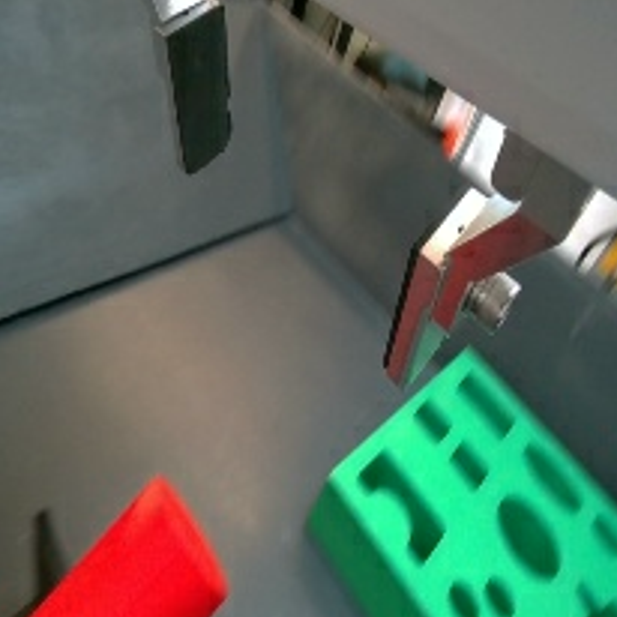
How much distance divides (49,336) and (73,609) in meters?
0.24

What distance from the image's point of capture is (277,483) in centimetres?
37.0

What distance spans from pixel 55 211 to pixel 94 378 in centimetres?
11.8

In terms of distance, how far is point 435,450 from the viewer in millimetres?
388

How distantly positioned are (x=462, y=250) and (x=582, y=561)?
1.167 feet

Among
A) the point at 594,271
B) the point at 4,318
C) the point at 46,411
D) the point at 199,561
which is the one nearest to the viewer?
the point at 199,561

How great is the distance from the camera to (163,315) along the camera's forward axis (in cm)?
42.8

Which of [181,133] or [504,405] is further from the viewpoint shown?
[504,405]

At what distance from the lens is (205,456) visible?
1.178 ft

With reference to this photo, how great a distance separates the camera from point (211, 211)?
1.694ft

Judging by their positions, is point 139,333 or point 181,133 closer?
point 181,133

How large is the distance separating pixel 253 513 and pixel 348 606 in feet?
0.28

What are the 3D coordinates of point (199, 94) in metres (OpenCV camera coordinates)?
(-0.036, -0.052, 0.151)

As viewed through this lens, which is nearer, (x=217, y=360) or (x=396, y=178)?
(x=217, y=360)

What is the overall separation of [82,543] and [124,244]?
0.720 feet

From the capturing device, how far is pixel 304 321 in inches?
19.74

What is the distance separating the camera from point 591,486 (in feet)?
1.45

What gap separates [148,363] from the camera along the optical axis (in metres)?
0.39

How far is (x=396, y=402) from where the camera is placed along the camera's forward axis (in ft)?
1.59

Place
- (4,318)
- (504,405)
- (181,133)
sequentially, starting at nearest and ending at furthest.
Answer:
(181,133) → (4,318) → (504,405)

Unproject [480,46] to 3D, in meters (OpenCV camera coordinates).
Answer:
(0.028, -0.032, 0.079)

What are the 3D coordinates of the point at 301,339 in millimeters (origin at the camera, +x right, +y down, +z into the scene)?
(-8, 25, 483)

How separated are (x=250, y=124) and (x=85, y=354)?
0.30m
